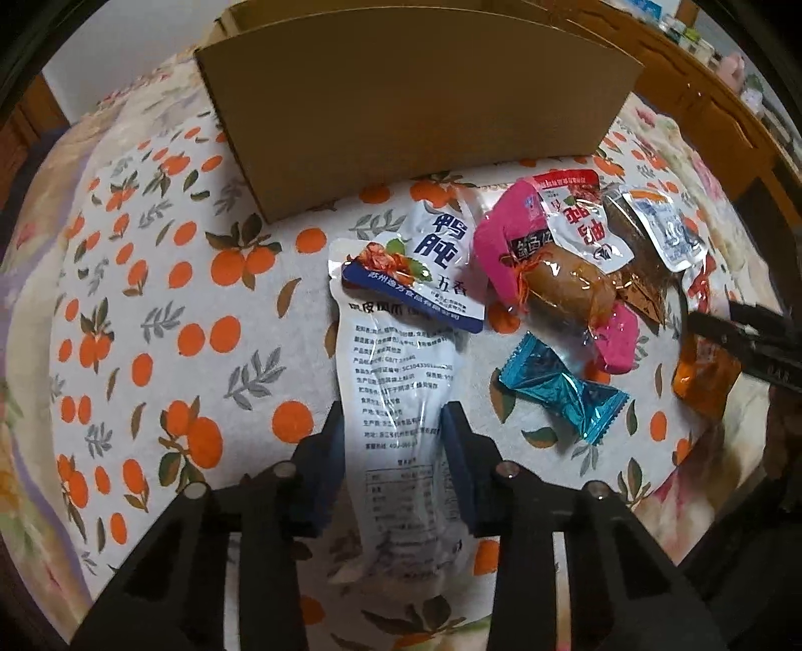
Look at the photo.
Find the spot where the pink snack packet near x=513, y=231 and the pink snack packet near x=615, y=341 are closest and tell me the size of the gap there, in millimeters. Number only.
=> 45
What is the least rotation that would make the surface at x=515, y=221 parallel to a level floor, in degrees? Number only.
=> 42
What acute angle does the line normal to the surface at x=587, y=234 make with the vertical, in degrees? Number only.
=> 20
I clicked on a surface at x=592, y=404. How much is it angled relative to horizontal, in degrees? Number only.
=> 2
